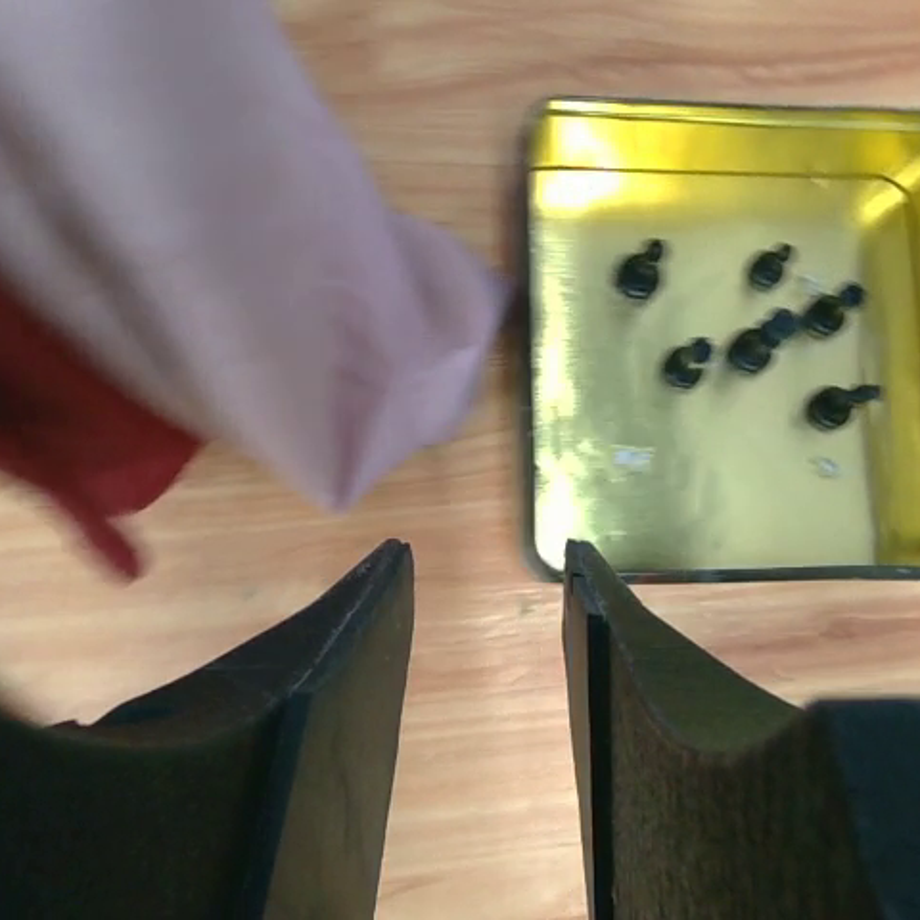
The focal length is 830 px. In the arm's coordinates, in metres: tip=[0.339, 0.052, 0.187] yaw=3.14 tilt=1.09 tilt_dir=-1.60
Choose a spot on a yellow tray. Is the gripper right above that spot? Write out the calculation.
Yellow tray: pixel (616, 480)
Spot straight below the gripper: (478, 603)
Error right in the image: about 0.053 m
Error up in the image: about 0.047 m
Image right, in the arm's axes = (cos(yaw), sin(yaw)) = (cos(3.14), sin(3.14)) = (-1.000, 0.002)
Image up, in the arm's axes = (-sin(yaw), cos(yaw)) = (-0.002, -1.000)
Move = error right * image right + error up * image up = 0.053 * (-1.000, 0.002) + 0.047 * (-0.002, -1.000) = (-0.053, -0.047) m
Target = tip + move = (0.339, 0.052) + (-0.053, -0.047) = (0.286, 0.005) m
Distance to move = sqrt((-0.053)^2 + (-0.047)^2) = 0.071 m
Lined up (within 0.02 m)? 0.071 >= 0.02, so no
